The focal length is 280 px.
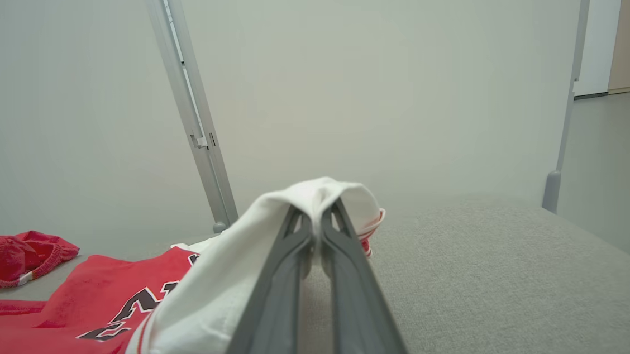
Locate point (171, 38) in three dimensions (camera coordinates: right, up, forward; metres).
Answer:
(-0.339, 0.327, 0.631)

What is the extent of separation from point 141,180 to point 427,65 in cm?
81.7

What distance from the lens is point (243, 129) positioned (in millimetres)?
713

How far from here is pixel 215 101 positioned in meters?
0.69

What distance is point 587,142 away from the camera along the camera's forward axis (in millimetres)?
2088

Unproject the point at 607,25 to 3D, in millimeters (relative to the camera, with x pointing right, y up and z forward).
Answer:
(2791, 1442, 2519)

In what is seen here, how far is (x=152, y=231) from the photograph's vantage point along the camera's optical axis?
31.38 inches

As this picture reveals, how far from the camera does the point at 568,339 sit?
9.17 inches

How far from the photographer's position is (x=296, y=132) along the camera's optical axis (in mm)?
724

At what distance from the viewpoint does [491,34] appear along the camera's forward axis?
0.68m

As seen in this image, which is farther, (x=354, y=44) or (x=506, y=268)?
(x=354, y=44)

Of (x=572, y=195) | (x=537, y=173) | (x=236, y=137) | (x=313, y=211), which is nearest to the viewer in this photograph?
(x=313, y=211)

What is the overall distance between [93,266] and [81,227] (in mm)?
566

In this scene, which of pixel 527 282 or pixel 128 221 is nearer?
pixel 527 282

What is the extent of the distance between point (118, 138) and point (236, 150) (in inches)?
12.23

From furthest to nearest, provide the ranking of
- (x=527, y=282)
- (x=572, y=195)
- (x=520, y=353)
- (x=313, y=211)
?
1. (x=572, y=195)
2. (x=527, y=282)
3. (x=520, y=353)
4. (x=313, y=211)

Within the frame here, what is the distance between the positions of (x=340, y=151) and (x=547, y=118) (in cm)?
57.6

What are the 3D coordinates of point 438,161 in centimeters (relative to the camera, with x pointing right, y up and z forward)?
(34.3, 4.2, 77.6)

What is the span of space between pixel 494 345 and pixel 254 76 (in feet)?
2.17

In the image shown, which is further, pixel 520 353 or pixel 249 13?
pixel 249 13

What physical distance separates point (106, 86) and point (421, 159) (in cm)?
83.9

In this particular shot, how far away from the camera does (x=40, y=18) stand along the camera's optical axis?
0.59 meters

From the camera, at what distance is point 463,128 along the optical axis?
0.75 m
